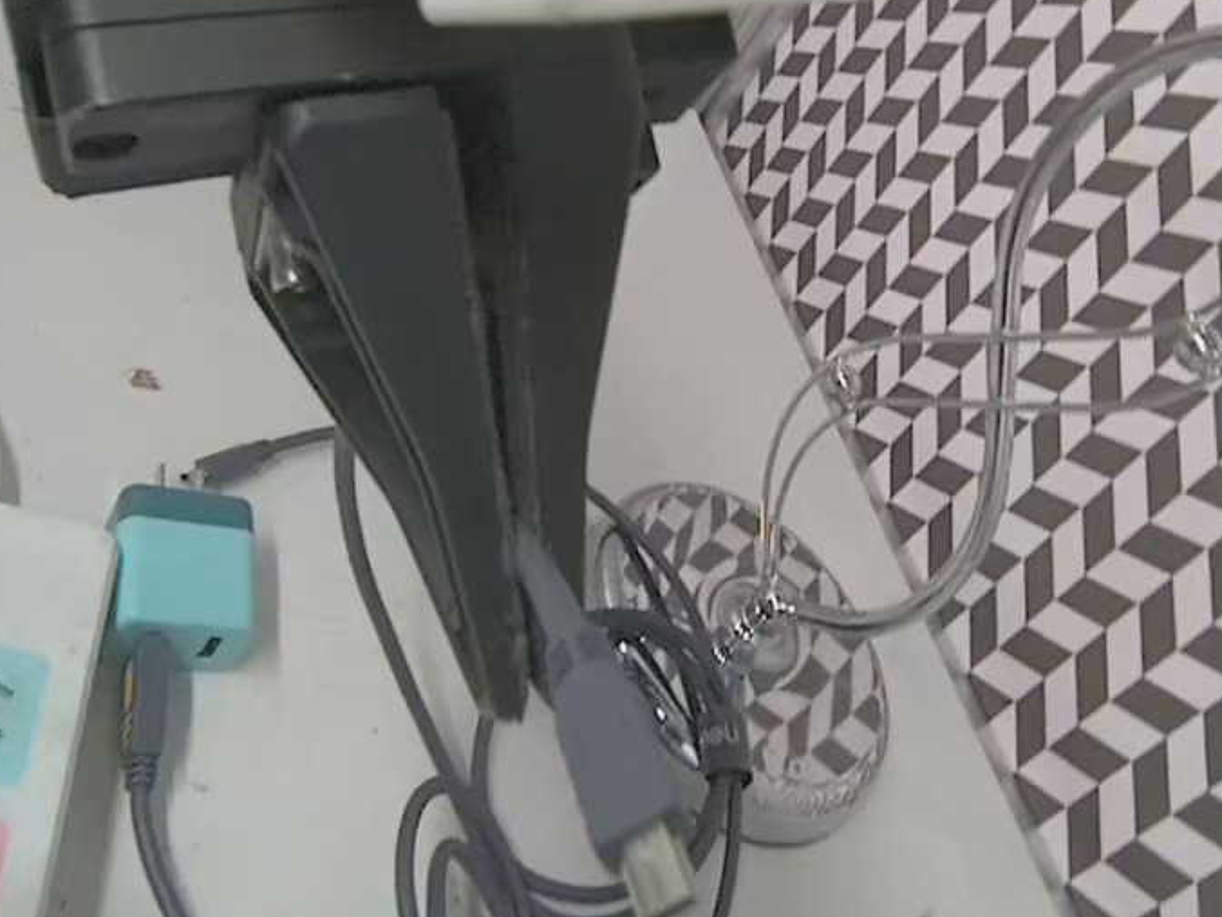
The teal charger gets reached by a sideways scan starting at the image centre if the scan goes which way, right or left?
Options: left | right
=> left
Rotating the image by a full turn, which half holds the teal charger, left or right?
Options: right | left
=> left
